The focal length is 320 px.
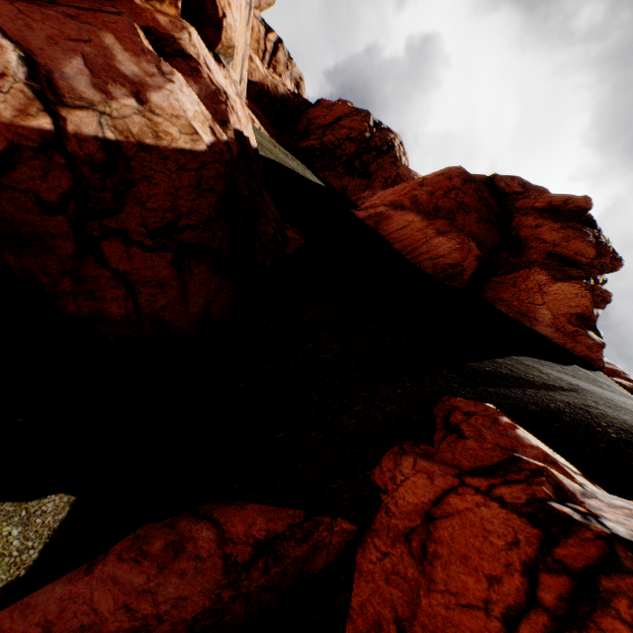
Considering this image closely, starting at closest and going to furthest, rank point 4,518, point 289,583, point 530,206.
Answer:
point 4,518
point 289,583
point 530,206

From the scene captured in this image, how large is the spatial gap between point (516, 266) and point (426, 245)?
4207 mm

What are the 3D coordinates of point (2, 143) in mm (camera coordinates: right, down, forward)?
(-4721, -2594, 4758)

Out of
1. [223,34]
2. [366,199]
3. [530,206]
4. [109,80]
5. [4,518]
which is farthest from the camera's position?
[366,199]

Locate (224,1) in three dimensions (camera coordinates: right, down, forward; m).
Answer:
(-3.53, -12.01, 12.07)

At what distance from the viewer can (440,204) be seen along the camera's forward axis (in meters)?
16.0

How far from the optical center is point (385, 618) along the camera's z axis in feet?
11.3

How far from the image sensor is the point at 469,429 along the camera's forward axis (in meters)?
5.12

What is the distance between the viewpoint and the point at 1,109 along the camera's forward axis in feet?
15.8

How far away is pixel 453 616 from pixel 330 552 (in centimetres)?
147

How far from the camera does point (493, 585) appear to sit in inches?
125

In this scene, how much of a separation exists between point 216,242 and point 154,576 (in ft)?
21.1

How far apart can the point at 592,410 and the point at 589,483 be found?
2.51 metres

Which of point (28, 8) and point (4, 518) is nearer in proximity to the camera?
point (4, 518)

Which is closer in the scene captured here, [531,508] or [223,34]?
[531,508]

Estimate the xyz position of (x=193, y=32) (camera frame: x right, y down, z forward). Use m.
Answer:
(-3.62, -8.35, 9.30)

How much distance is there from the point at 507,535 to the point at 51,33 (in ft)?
36.2

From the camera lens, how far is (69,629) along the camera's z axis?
2889 mm

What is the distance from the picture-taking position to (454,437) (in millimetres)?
5148

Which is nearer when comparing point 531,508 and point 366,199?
point 531,508

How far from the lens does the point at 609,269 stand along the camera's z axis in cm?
1429

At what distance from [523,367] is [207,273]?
8207 mm

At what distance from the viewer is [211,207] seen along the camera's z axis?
7480 mm
